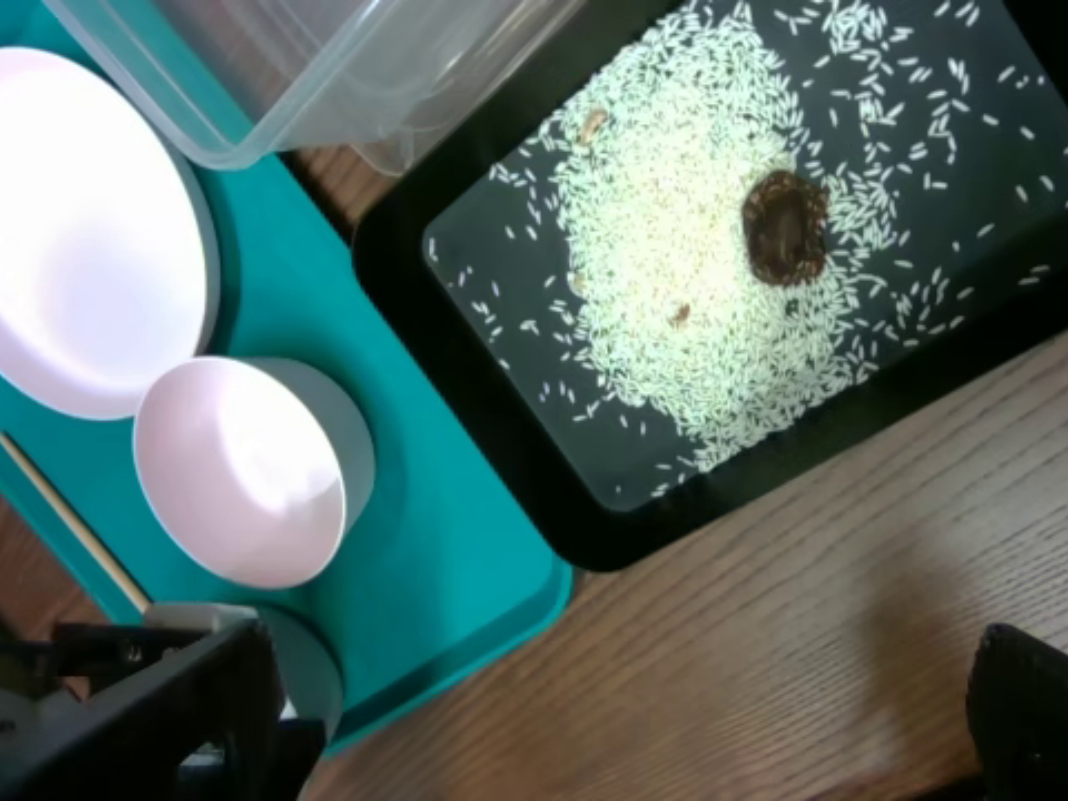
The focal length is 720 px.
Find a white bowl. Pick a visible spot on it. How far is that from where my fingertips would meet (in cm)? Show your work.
Where the fingertips would meet: at (619, 662), depth ≈ 9.5 cm
White bowl: at (254, 452), depth ≈ 38.7 cm
Ahead = object depth - fingertip depth = 38.7 - 9.5 = 29.2 cm
Right of the fingertips ≈ -19.7 cm
Down from the fingertips ≈ -0.5 cm
Total distance = √(ahead² + right² + down²) = √(29.2² + (-19.7)² + (-0.5)²) = 35.2 cm
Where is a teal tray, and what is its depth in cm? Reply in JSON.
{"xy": [446, 581], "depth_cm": 39.1}
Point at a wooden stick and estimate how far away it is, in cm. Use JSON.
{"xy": [72, 519], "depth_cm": 44.9}
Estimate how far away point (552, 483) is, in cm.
34.3
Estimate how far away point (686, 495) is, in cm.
33.7
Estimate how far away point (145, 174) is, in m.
0.355
